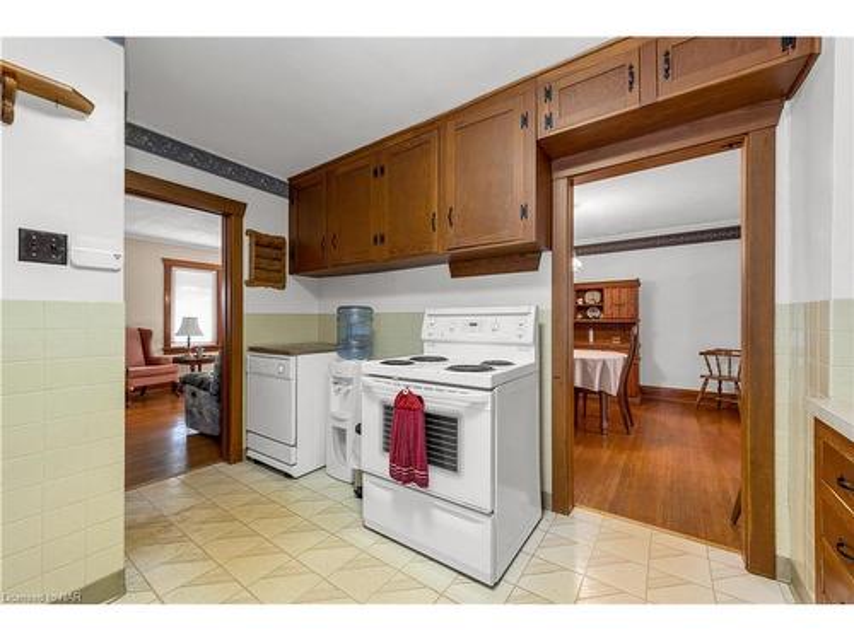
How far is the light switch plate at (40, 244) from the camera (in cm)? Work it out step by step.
Endpoints: (17, 244), (68, 249)
Real span ~ 18.0 cm
Span in pixels = sqrt((68 - 17)**2 + (249 - 244)**2) = 51 px
Focal length ~ 370 px
Distance = focal length * real span / span in pixels = 370 * 18.0 / 51 = 130.6 cm
